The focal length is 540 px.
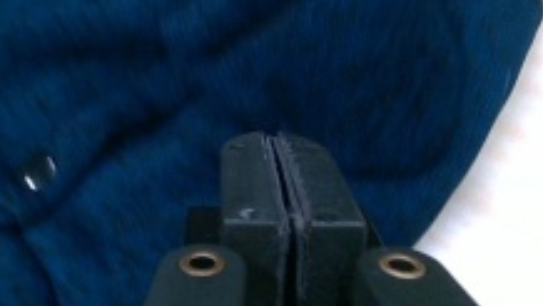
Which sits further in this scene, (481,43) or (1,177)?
(481,43)

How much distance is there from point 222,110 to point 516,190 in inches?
3.94

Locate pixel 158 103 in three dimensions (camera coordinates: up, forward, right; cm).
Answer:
(1.7, 18.0, -3.9)

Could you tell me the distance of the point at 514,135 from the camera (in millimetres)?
197

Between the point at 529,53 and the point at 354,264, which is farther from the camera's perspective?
the point at 529,53

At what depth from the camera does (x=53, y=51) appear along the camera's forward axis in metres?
0.18

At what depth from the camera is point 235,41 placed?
0.571 feet

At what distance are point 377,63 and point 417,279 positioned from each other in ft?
0.36

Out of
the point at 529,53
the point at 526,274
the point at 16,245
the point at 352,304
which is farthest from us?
the point at 529,53

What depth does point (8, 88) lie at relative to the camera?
17.2 cm

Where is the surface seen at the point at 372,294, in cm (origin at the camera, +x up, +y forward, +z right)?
(-1.7, 6.7, 1.2)

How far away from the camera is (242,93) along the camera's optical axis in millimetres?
175

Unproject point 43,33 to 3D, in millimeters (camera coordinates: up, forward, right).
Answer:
(41, 176, -78)

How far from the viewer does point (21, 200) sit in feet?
0.52

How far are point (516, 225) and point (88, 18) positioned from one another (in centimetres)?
15.6

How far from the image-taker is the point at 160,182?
16.9cm

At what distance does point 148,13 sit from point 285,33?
0.157 feet

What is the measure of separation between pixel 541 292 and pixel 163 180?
11.9cm

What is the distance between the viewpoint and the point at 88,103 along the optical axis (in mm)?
176

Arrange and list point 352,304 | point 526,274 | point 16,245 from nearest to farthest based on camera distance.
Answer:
1. point 352,304
2. point 16,245
3. point 526,274

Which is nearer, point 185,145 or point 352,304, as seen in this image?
point 352,304

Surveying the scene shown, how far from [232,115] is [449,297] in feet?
0.39

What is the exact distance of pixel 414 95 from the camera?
17.0cm
